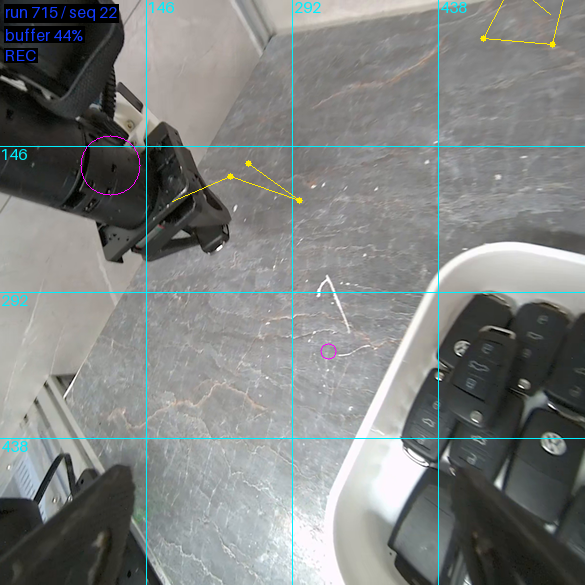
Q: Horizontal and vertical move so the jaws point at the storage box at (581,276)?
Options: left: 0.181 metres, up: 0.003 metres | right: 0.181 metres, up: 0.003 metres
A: right: 0.181 metres, up: 0.003 metres
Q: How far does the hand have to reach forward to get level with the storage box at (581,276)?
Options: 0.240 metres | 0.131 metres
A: 0.131 metres
